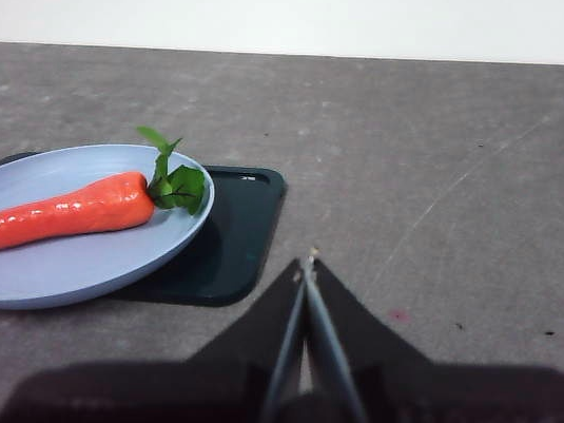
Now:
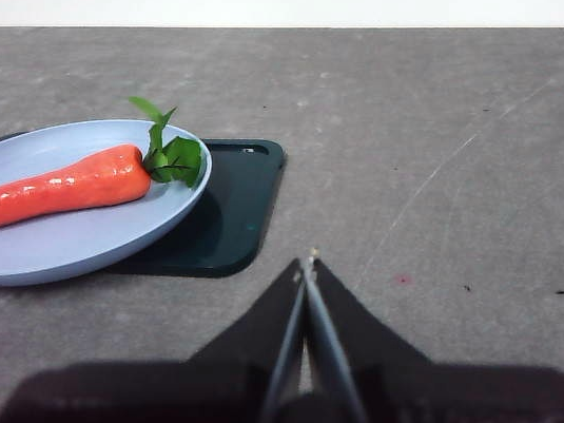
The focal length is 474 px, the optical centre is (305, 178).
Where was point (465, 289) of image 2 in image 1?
[457, 327]
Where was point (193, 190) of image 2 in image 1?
[195, 218]
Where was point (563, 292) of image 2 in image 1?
[552, 333]
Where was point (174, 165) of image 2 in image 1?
[177, 192]
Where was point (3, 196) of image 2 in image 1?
[11, 219]
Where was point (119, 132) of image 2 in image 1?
[125, 157]
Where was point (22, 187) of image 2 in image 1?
[30, 210]
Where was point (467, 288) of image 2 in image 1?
[459, 326]
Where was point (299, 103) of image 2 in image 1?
[300, 132]
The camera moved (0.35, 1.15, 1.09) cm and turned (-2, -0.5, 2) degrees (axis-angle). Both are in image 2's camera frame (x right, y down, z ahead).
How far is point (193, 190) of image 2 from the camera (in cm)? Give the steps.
In image 1: (195, 218)
Lens distortion: small
With the camera's turn undone = (195, 218) rotated by (2, 0.5, -2) degrees = (201, 205)
Disparity in y = 205 − 190 = 15 px
Pixels from centre = 205 − 178 = 27 px
Depth = (focal length × move down − pixels from centre × move ahead) / disparity = (474 × 1.15 − 27 × 1.09) / 15 = (545.1 − 29.43) / 15 = 515.67 / 15 = 34.4 cm
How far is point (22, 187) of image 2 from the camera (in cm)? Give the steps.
In image 1: (30, 210)
Lens distortion: small
With the camera's turn undone = (30, 210) rotated by (2, 0.5, -2) degrees = (37, 203)
Disparity in y = 203 − 187 = 16 px
Pixels from centre = 203 − 178 = 25 px
Depth = (focal length × move down − pixels from centre × move ahead) / disparity = (474 × 1.15 − 25 × 1.09) / 16 = (545.1 − 27.25) / 16 = 517.85 / 16 = 32.4 cm
